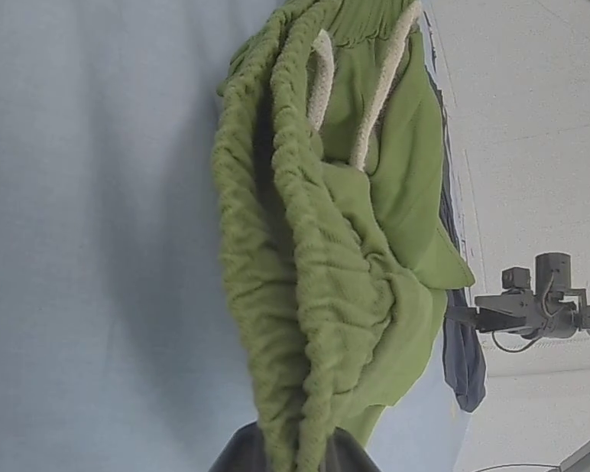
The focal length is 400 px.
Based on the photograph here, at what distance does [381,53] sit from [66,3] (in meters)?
0.122

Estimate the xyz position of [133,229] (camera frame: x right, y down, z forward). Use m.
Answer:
(-0.049, -0.002, 0.114)

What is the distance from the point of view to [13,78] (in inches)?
3.23

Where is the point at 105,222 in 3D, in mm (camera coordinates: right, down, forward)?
(-54, -4, 106)

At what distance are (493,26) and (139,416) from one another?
1.309 metres

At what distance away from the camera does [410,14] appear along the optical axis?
15.5cm

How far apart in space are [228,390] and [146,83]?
11.4cm

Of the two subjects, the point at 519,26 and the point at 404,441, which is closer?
the point at 404,441

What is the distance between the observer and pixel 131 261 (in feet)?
0.369

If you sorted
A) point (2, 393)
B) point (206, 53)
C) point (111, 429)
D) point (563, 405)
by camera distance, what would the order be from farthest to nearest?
point (563, 405) → point (206, 53) → point (111, 429) → point (2, 393)

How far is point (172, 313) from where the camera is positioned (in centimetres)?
12.4

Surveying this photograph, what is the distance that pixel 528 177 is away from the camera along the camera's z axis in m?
0.941

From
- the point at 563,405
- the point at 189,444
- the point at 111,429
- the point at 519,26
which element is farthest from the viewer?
the point at 519,26

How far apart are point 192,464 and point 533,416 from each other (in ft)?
3.415

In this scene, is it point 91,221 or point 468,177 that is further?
point 468,177

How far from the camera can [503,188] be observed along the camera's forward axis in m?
0.972

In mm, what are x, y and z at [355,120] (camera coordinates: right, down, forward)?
(27, -51, 170)

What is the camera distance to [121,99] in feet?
0.375

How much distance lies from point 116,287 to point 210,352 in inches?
1.79

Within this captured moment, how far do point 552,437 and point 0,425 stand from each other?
113.1cm

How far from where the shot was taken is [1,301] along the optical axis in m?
0.077

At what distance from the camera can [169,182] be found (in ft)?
0.427

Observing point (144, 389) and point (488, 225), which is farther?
point (488, 225)
